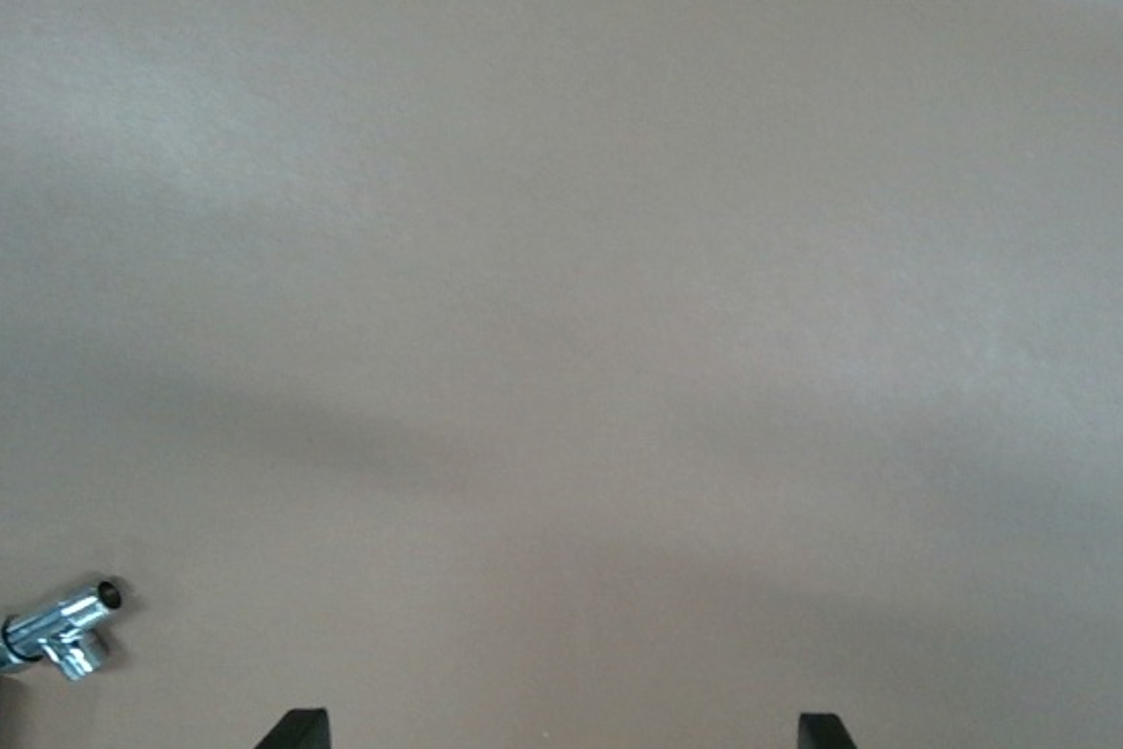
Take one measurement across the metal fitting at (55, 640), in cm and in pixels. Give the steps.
True size ~ 3.6 cm
Edges: (43, 608), (72, 681)
Size in pixels = sqrt((72 - 43)**2 + (681 - 608)**2) = 79 px
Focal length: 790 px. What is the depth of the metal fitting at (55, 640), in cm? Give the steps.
Depth = focal length * true size / size in pixels = 790 * 3.6 / 79 = 36.0 cm
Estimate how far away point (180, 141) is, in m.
0.33
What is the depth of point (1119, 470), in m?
0.38
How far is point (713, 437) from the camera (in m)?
0.37
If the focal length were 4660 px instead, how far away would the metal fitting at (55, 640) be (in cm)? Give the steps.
Depth = focal length * true size / size in pixels = 4660 * 3.6 / 79 = 212.4 cm
